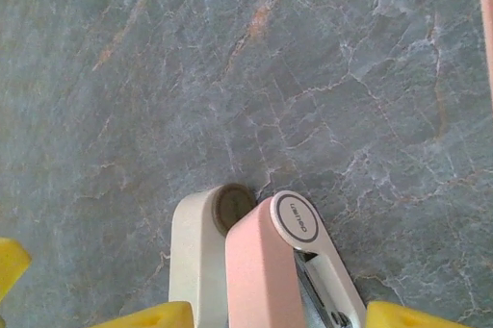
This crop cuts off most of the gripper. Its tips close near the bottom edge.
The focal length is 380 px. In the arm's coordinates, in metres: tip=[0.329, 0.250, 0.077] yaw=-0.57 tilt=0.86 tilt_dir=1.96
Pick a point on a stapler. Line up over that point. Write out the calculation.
Stapler: pixel (265, 306)
Where the gripper would land: (391, 274)
Error right in the image ≈ -0.021 m
Error up in the image ≈ -0.005 m
Image right, in the arm's axes = (cos(yaw), sin(yaw)) = (cos(-0.57), sin(-0.57)) = (0.842, -0.540)
Image up, in the arm's axes = (-sin(yaw), cos(yaw)) = (0.540, 0.842)
Move = error right * image right + error up * image up = -0.021 * (0.842, -0.540) + (-0.005) * (0.540, 0.842) = (-0.020, 0.007) m
Target = tip + move = (0.329, 0.250) + (-0.020, 0.007) = (0.309, 0.257) m
Length of the move = sqrt((-0.020)^2 + 0.007^2) = 0.021 m
Lined up before moving (within 0.02 m)? 0.021 >= 0.02, so no
